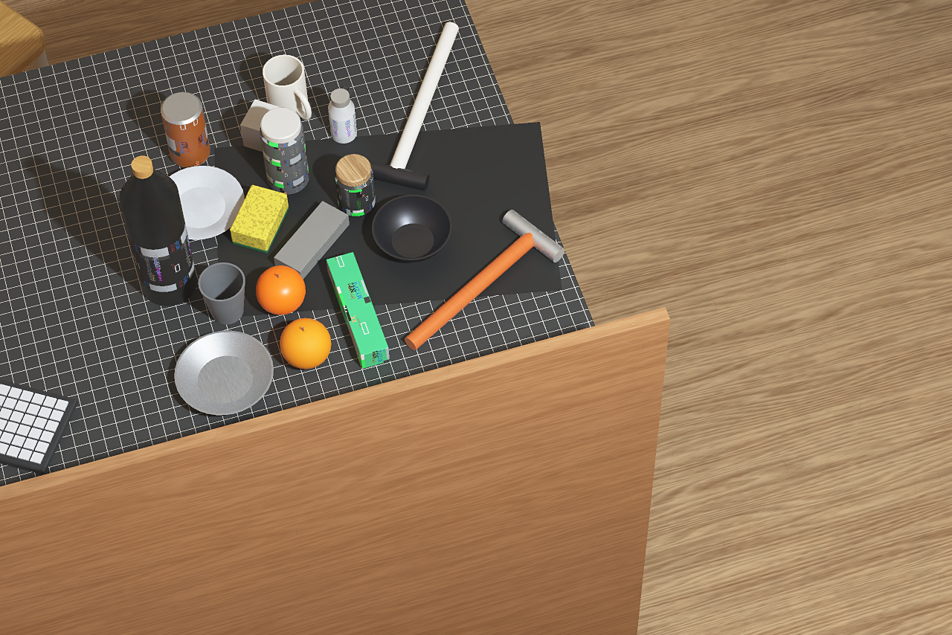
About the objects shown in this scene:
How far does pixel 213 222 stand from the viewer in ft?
11.849

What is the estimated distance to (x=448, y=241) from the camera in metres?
3.590

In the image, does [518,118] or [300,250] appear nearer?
[300,250]

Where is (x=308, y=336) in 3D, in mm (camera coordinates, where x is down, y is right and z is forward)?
(29, -253, 3415)

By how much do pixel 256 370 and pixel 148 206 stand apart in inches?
12.34

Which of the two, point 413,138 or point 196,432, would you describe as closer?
point 196,432

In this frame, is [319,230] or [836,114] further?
[836,114]

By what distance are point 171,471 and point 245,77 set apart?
3.264ft

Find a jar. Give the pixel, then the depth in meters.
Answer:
[355,185], 3.547 meters

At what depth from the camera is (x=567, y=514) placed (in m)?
3.438

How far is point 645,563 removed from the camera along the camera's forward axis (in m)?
4.237

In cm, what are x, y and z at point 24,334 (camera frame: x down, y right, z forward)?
(2.7, -69.8, 350.8)

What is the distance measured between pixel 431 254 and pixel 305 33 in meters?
0.533

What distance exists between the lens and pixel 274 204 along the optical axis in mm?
3585

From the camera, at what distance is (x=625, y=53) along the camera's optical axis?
490.3 cm

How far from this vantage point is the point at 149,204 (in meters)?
3.326

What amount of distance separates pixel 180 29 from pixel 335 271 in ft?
5.268

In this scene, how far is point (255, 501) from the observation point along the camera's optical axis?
311.9 centimetres

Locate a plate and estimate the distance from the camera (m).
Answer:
(207, 200), 3.636 m
